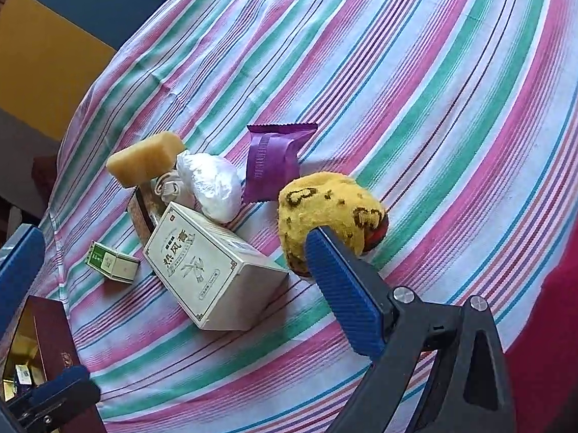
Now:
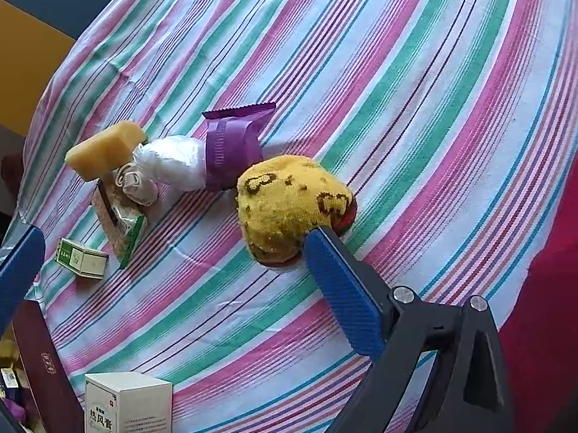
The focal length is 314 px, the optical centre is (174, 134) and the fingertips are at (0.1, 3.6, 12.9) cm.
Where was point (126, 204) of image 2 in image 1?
[163, 212]
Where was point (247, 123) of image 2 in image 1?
[289, 141]
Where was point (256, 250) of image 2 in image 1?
[293, 259]
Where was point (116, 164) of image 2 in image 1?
[155, 173]
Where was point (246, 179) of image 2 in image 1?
[288, 192]
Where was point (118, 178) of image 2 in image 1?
[157, 186]
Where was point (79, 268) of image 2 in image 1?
[110, 271]
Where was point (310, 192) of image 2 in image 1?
[347, 206]
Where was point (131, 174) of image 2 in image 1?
[171, 184]
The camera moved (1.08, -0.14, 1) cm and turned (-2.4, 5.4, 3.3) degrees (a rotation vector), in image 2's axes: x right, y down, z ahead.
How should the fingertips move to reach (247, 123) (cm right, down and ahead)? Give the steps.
Same point in image 1: (289, 141)
Lens distortion: small
Without the rotation = (289, 141) rotated by (2.4, -5.4, -3.3) degrees = (256, 122)
Shift in x = 256 - 247 = 9 px, too small to triangulate
Estimated depth ~ 20.1 cm
Right of the camera = (x - centre x) * depth / focal length = (247 - 174) * 20.1 / 314 = 4.7 cm
Down from the camera = (y - centre y) * depth / focal length = (123 - 134) * 20.1 / 314 = -0.7 cm
From the fingertips = (right, down, depth) - fingertips = (4.7, -0.7, 20.1) - (0.1, 3.6, 12.9) = (4.6, -4.3, 7.2) cm
Between the fingers? no
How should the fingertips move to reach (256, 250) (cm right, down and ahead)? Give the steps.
Same point in image 1: (293, 259)
Lens distortion: too large to triangulate
Estimated depth ~ 13.6 cm
Right of the camera ~ 3.9 cm
Down from the camera ~ 5.4 cm
From the fingertips = (right, down, depth) - fingertips = (3.9, 5.4, 13.6) - (0.1, 3.6, 12.9) = (3.8, 1.8, 0.7) cm
Between the fingers? no
